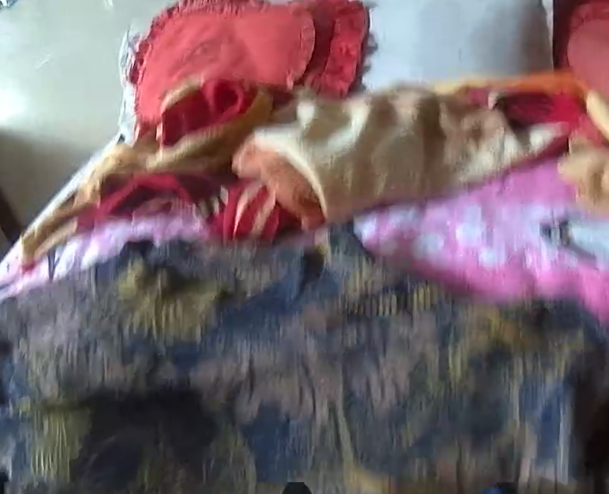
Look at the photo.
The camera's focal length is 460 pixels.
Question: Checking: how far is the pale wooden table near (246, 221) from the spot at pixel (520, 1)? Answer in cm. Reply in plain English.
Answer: I can't spot any pale wooden table.

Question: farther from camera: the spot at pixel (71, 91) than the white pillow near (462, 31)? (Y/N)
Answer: Y

